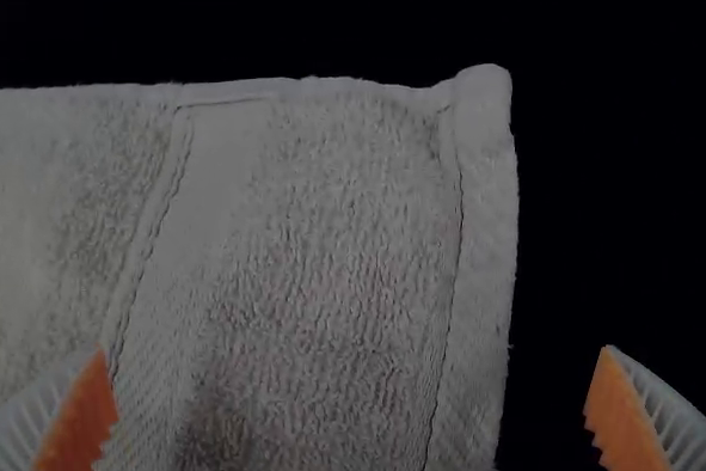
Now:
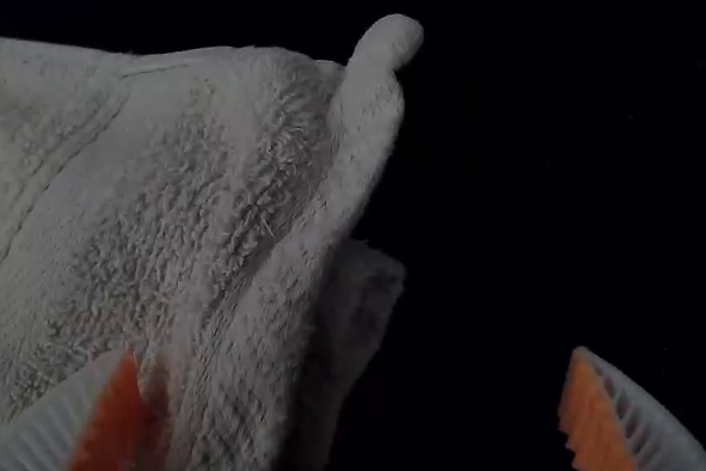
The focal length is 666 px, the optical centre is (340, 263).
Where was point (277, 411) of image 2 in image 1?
moved
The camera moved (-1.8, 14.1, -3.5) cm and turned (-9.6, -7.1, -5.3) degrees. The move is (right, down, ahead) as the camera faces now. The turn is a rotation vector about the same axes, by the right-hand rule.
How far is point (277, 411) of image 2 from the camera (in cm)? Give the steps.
Match in image 1: it moved, so can't triangulate
Depth by eye ~ 12.2 cm
